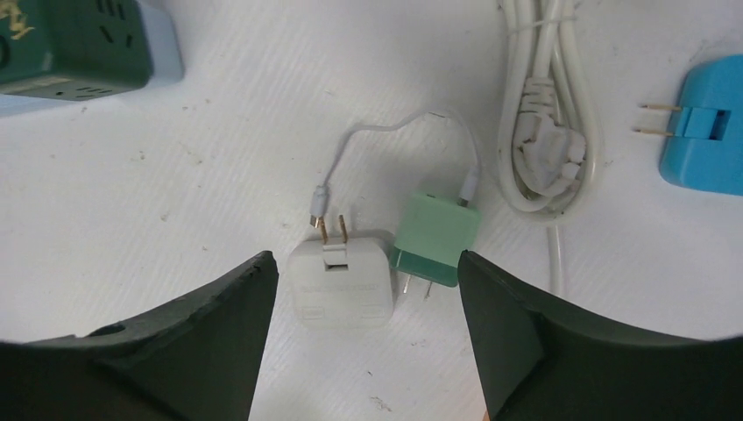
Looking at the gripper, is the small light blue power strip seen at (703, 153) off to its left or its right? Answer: Right
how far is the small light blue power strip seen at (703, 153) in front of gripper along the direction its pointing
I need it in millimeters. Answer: Approx. 56 mm
